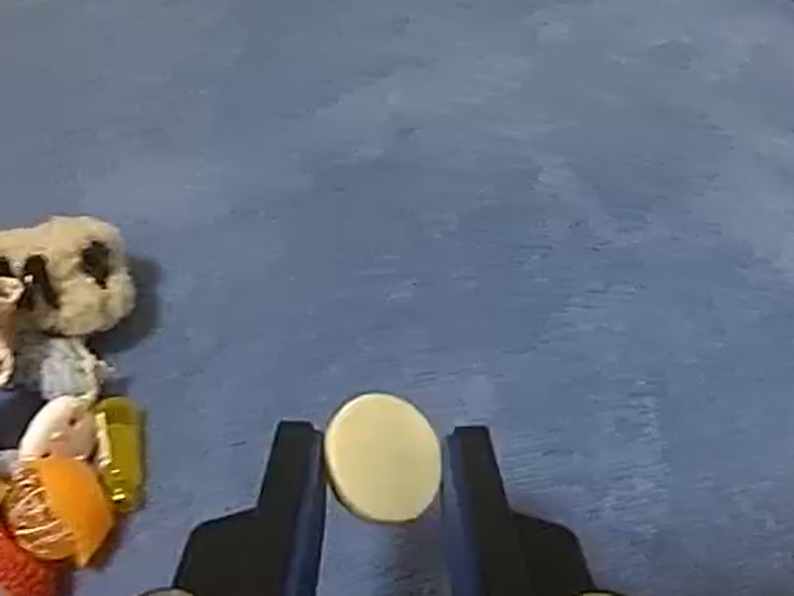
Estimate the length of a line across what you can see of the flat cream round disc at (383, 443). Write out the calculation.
True size ~ 2.0 cm
Edge pixels: (383, 394), (383, 524)
Apparent size = 524 - 394 = 130 px
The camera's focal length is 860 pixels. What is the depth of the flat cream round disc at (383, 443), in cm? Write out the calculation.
Distance from the camera = focal length * true size / apparent size = 860 * 2.0 / 130 = 13.2 cm
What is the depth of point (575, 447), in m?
0.17
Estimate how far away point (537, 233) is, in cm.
21.5
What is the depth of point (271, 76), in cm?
29.6
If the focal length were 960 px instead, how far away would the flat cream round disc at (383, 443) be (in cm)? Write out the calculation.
Distance from the camera = focal length * true size / apparent size = 960 * 2.0 / 130 = 14.8 cm
